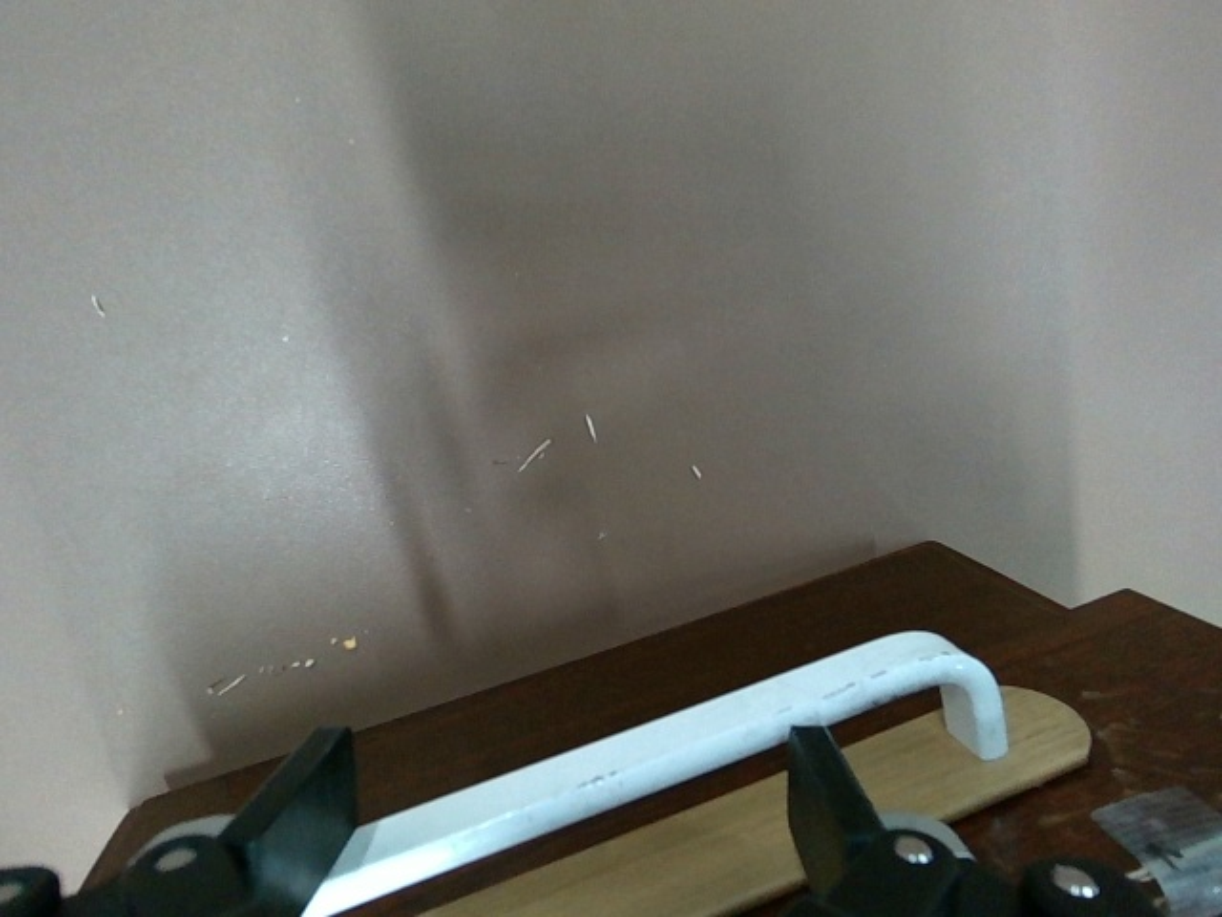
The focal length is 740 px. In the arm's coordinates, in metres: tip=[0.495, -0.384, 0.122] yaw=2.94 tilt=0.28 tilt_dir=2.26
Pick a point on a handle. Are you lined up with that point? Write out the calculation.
Handle: at (667, 757)
Spot straight below the gripper: (570, 746)
Error right in the picture ~ 0.021 m
Error up in the picture ~ -0.001 m
Picture right, in the arm's axes = (cos(yaw), sin(yaw)) = (cos(2.94), sin(2.94)) = (-0.980, 0.200)
Picture up, in the arm's axes = (-sin(yaw), cos(yaw)) = (-0.200, -0.980)
Move = error right * picture right + error up * picture up = 0.021 * (-0.980, 0.200) + (-0.001) * (-0.200, -0.980) = (-0.020, 0.005) m
New position = tip + move = (0.495, -0.384) + (-0.020, 0.005) = (0.475, -0.379) m
Length of the move = sqrt((-0.020)**2 + 0.005**2) = 0.021 m
Lined up (within 0.02 m)? 0.021 >= 0.02, so no
